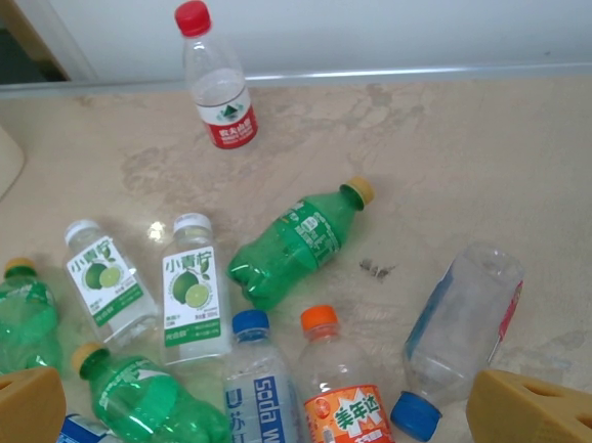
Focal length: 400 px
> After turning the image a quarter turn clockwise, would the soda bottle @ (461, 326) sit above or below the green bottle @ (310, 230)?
below
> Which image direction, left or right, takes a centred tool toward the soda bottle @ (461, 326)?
right
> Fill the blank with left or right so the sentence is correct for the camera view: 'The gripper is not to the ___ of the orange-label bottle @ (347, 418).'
right
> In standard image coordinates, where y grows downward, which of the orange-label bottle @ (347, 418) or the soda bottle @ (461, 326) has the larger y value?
the orange-label bottle
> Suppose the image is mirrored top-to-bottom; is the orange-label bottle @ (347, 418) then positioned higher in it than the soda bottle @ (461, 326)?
yes
